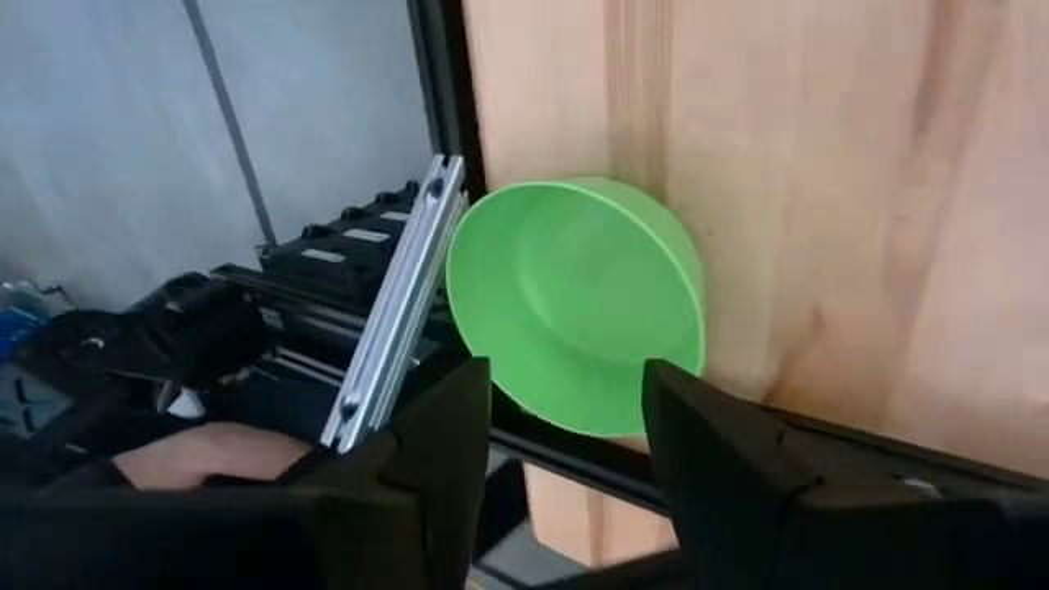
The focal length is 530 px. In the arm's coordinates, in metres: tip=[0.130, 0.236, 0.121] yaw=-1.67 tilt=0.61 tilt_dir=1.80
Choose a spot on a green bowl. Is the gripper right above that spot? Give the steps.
Green bowl: pixel (572, 304)
Spot straight below the gripper: (736, 196)
Error right in the image ≈ -0.061 m
Error up in the image ≈ -0.063 m
Image right, in the arm's axes = (cos(yaw), sin(yaw)) = (cos(-1.67), sin(-1.67)) = (-0.099, -0.995)
Image up, in the arm's axes = (-sin(yaw), cos(yaw)) = (0.995, -0.099)
Move = error right × image right + error up × image up = -0.061 × (-0.099, -0.995) + (-0.063) × (0.995, -0.099) = (-0.057, 0.067) m
Target = tip + move = (0.130, 0.236) + (-0.057, 0.067) = (0.073, 0.303) m
Length of the move = √((-0.057)² + 0.067²) = 0.088 m
Lined up (within 0.02 m)? 0.088 ≥ 0.02, so no
